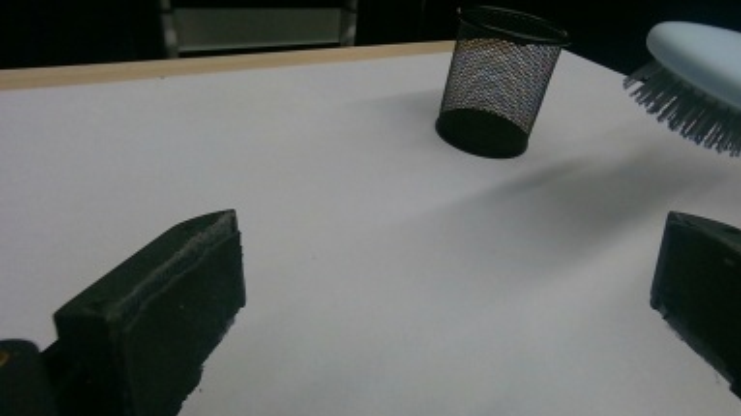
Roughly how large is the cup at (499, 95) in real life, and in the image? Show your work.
True span ~ 12.1 cm
Opposite edges: (487, 155), (516, 13)
Apparent span = sqrt((516 - 487)**2 + (155 - 13)**2) = 145 px
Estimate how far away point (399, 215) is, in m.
0.26
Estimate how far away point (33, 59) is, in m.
1.08
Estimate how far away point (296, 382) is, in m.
0.16
